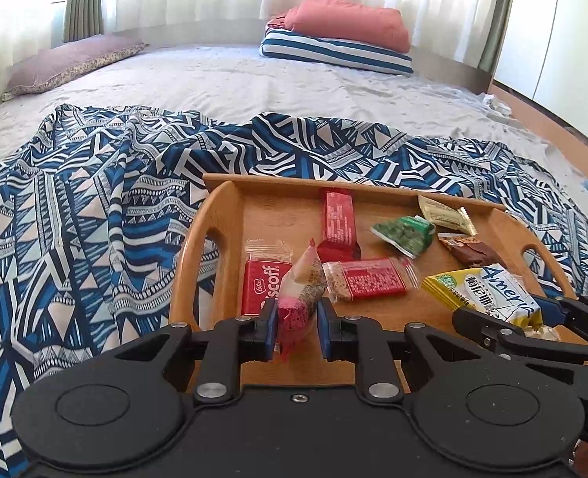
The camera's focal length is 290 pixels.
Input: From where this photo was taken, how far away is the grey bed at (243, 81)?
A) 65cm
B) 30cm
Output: A)
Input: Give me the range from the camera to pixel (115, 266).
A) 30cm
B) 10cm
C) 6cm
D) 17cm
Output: D)
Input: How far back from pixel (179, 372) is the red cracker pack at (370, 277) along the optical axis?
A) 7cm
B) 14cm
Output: B)
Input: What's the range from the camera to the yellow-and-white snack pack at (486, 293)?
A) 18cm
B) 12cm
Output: A)
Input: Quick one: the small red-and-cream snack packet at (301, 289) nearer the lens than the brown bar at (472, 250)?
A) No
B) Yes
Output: B)
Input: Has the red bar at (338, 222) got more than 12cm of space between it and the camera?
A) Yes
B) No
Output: A)
